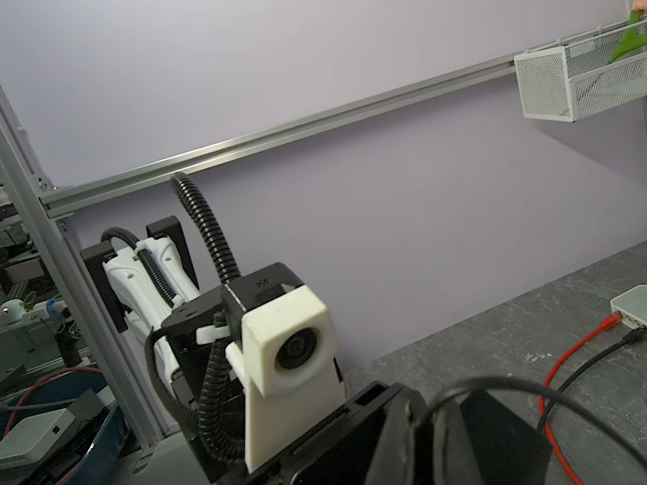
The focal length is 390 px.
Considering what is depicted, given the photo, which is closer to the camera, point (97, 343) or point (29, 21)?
point (29, 21)

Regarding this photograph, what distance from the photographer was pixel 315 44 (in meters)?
0.607

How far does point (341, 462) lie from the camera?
20.3cm

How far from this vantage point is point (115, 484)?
0.702 meters

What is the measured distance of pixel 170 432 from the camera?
2.505 ft

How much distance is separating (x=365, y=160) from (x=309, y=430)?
497 millimetres

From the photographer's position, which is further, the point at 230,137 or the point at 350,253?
the point at 350,253

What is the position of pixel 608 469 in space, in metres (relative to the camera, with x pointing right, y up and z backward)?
(0.281, -0.213, -0.361)

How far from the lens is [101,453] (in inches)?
27.04

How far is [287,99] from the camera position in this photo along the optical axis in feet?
2.065

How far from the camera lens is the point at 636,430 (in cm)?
37.5

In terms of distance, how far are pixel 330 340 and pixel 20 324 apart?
46.11 inches

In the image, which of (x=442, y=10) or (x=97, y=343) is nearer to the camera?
(x=442, y=10)

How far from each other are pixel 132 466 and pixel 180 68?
567mm

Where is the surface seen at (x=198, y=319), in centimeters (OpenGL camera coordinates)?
(-6.9, -4.1, -26.4)

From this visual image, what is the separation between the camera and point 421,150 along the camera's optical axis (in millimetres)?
651

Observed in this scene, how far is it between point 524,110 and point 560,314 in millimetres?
329

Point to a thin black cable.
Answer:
(520, 383)
